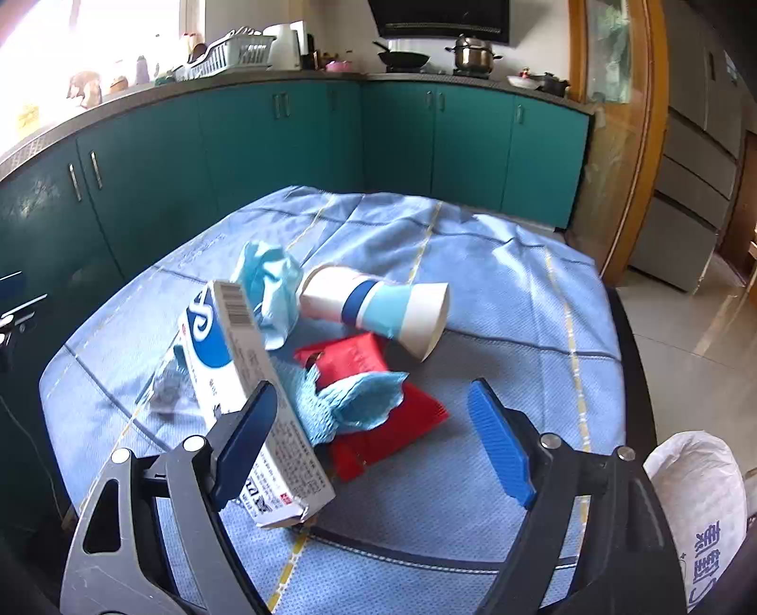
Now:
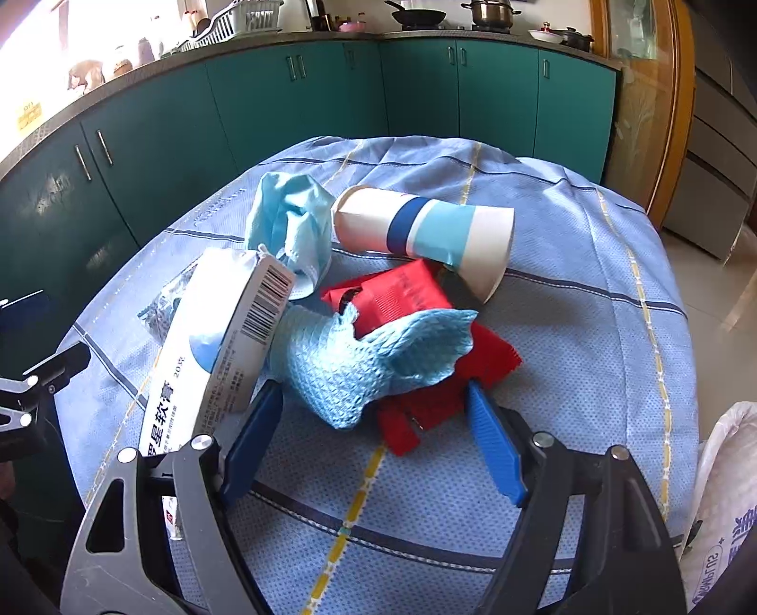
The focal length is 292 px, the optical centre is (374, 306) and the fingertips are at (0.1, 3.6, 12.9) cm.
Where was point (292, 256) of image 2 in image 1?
[268, 316]
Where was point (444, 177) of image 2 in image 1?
[402, 239]
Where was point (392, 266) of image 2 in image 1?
[348, 334]
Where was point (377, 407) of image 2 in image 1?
[330, 444]
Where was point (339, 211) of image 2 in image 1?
[304, 293]
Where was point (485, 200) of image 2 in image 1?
[437, 262]
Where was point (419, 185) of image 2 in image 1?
[379, 247]
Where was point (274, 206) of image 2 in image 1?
[253, 269]
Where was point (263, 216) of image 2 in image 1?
[244, 276]
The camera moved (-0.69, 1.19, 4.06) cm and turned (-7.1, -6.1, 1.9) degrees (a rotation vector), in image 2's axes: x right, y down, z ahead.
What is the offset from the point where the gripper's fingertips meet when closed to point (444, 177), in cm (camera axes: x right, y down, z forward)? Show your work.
Same point in image 1: (402, 239)
Lens distortion: too large to triangulate
Depth by eye ~ 26.3 cm
Right of the camera ~ 6.9 cm
Down from the camera ~ -12.8 cm
From the fingertips = (right, down, depth) - fingertips = (6.9, -12.8, 26.3) - (0.1, 3.6, 12.9) = (6.8, -16.4, 13.4) cm
Between the fingers? no
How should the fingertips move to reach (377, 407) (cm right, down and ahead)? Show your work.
Same point in image 1: (330, 444)
Lens distortion: too large to triangulate
Depth by eye ~ 11.3 cm
Right of the camera = (x - centre x) * depth / focal length = (377 - 374) * 11.3 / 292 = 0.1 cm
Down from the camera = (y - centre y) * depth / focal length = (407 - 306) * 11.3 / 292 = 3.9 cm
From the fingertips = (right, down, depth) - fingertips = (0.1, 3.9, 11.3) - (0.1, 3.6, 12.9) = (0.0, 0.3, -1.6) cm
Between the fingers? yes
